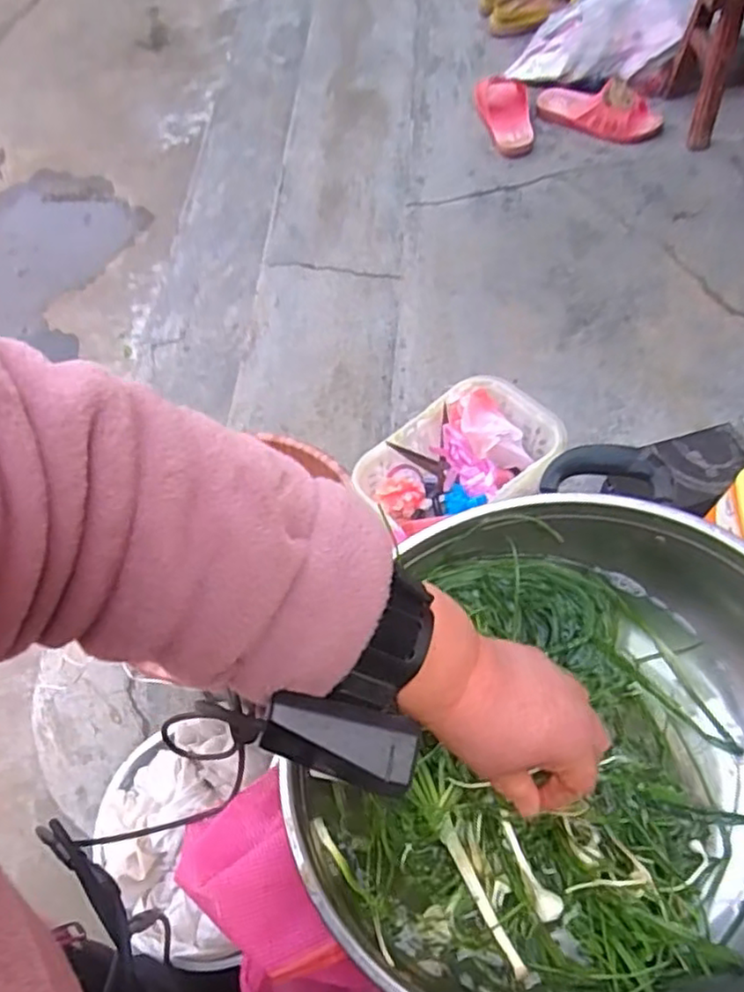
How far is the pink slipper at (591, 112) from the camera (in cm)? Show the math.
Opposite edges: (543, 88), (662, 128)
Actual size across the view ≈ 22.6 cm
Size in pixels = √((662 − 543)² + (128 − 88)²) = 126 px
Focal length ≈ 680 px
Distance = focal length × actual size / size in pixels = 680 × 22.6 / 126 = 122.0 cm
